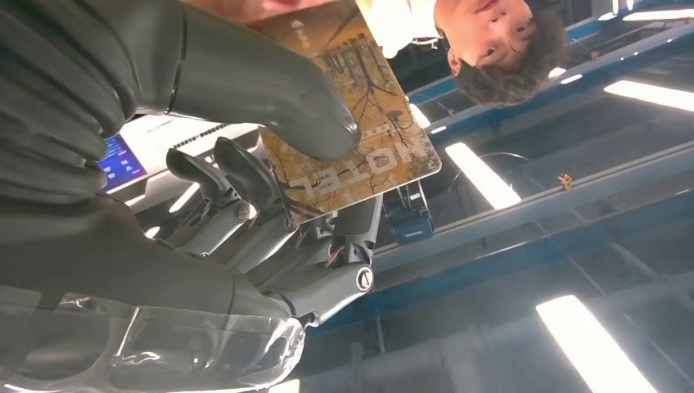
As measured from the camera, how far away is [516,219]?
2.415m

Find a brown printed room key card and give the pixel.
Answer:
(361, 139)

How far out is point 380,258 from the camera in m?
2.567

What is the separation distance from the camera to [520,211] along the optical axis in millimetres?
2394

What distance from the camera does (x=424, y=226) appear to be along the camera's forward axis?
234.5 cm

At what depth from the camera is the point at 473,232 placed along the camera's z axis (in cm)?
246.3
